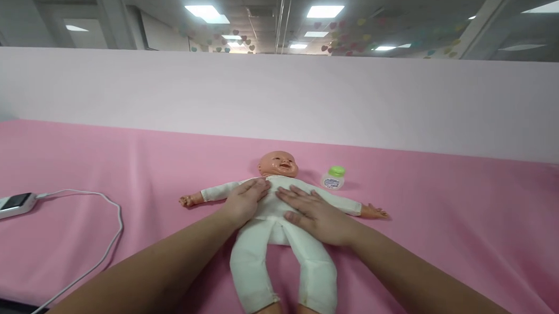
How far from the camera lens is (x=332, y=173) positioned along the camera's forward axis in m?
0.518

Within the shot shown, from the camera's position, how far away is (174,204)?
393 mm

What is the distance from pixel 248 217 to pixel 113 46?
2.858 m

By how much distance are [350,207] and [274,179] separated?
194 millimetres

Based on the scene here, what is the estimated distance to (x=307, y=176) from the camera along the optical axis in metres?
0.603

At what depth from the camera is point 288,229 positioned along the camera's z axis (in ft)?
1.068

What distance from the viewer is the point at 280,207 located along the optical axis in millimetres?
370

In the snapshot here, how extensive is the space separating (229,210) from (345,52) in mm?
2311

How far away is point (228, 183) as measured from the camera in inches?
17.48

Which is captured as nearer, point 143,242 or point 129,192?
point 143,242

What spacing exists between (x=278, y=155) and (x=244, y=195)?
0.220 meters

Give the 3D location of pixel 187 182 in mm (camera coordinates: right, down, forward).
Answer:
(-282, 104, 484)

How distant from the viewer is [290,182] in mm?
459

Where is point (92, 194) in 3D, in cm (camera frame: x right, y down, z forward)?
(-49.3, 13.7, 37.1)

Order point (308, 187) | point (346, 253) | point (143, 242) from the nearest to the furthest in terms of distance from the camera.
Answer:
1. point (143, 242)
2. point (346, 253)
3. point (308, 187)

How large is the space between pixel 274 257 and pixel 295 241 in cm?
6.7

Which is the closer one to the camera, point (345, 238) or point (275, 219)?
point (345, 238)

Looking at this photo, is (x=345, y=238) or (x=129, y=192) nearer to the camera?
(x=345, y=238)

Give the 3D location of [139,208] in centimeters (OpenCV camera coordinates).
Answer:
(-33.7, 16.6, 36.3)

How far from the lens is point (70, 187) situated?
15.14 inches

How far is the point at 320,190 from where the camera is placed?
1.544 feet

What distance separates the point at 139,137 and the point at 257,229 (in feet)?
2.534

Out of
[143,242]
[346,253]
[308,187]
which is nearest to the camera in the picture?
[143,242]
